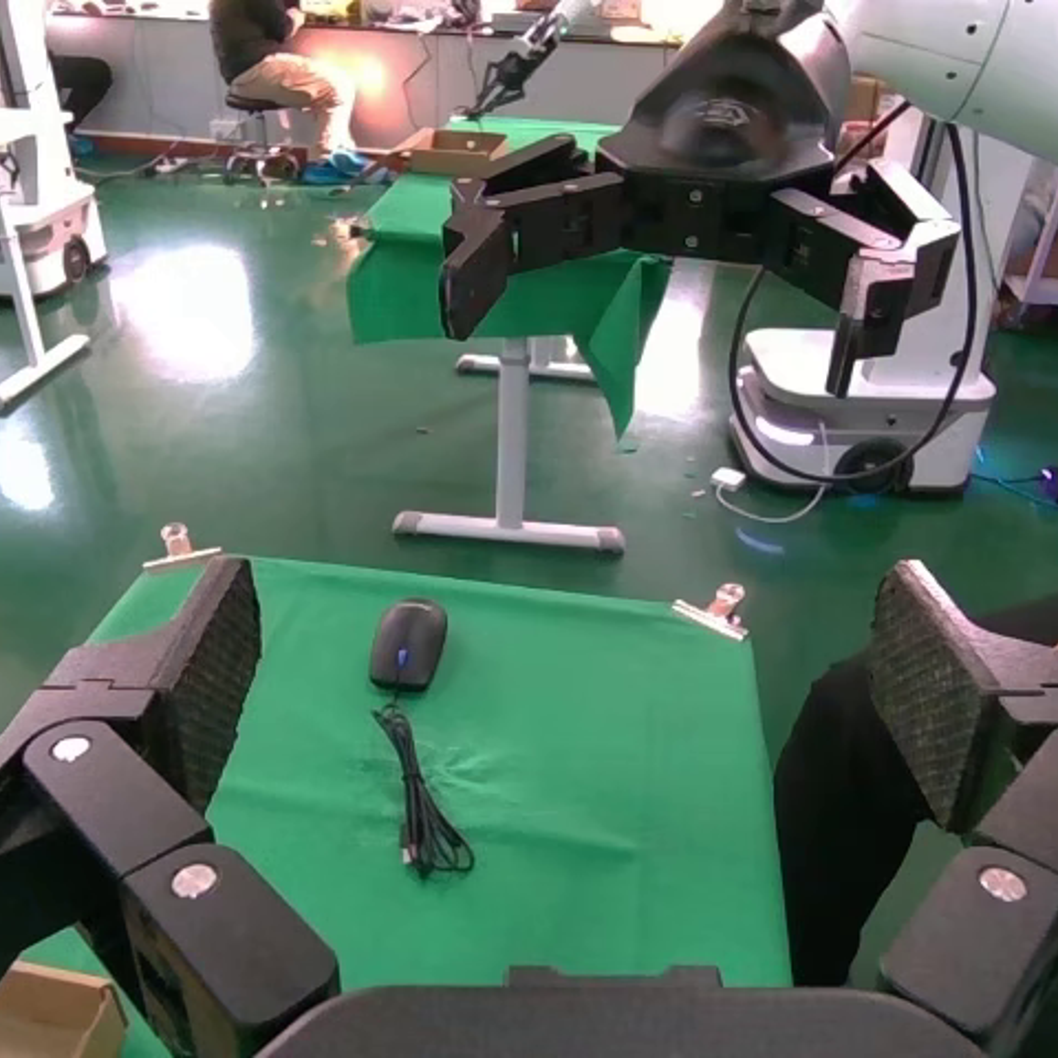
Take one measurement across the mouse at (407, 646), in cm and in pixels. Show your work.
True size ~ 8.2 cm
Edge pixels: (398, 690), (418, 597)
Size in pixels = sqrt((418 - 398)**2 + (690 - 597)**2) = 95 px
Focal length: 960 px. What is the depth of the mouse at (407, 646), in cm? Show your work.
Distance from the camera = focal length * true size / size in pixels = 960 * 8.2 / 95 = 82.9 cm
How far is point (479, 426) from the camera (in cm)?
284.3
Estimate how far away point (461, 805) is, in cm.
69.0
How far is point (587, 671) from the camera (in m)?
0.818
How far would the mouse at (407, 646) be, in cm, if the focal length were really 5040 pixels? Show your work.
Distance from the camera = focal length * true size / size in pixels = 5040 * 8.2 / 95 = 435.0 cm
